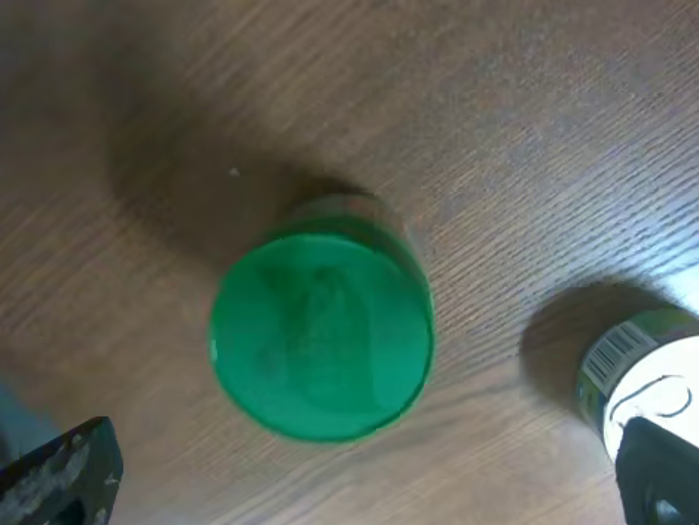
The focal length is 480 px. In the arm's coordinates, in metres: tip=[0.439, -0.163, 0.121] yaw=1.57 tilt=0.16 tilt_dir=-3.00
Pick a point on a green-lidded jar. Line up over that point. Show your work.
Green-lidded jar: pixel (321, 314)
Where the gripper would land: (376, 347)
Error right in the image ≈ -0.015 m
Error up in the image ≈ 0.010 m
Image right, in the arm's axes = (cos(yaw), sin(yaw)) = (cos(1.57), sin(1.57)) = (0.001, 1.000)
Image up, in the arm's axes = (-sin(yaw), cos(yaw)) = (-1.000, 0.001)
Move = error right · image right + error up · image up = -0.015 · (0.001, 1.000) + 0.010 · (-1.000, 0.001) = (-0.010, -0.015) m
Goal = tip + move = (0.439, -0.163) + (-0.010, -0.015) = (0.429, -0.178) m
Distance to move = √((-0.010)² + (-0.015)²) = 0.018 m
Lined up before the move (within 0.02 m)? 0.018 < 0.02, so yes
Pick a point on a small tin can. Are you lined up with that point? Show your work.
Small tin can: pixel (671, 372)
Where the gripper would land: (376, 347)
Error right in the image ≈ 0.119 m
Error up in the image ≈ -0.034 m
Image right, in the arm's axes = (cos(yaw), sin(yaw)) = (cos(1.57), sin(1.57)) = (0.001, 1.000)
Image up, in the arm's axes = (-sin(yaw), cos(yaw)) = (-1.000, 0.001)
Move = error right · image right + error up · image up = 0.119 · (0.001, 1.000) + (-0.034) · (-1.000, 0.001) = (0.034, 0.119) m
Goal = tip + move = (0.439, -0.163) + (0.034, 0.119) = (0.473, -0.044) m
Distance to move = √(0.034² + 0.119²) = 0.124 m
Lined up (within 0.02 m)? 0.124 ≥ 0.02, so no
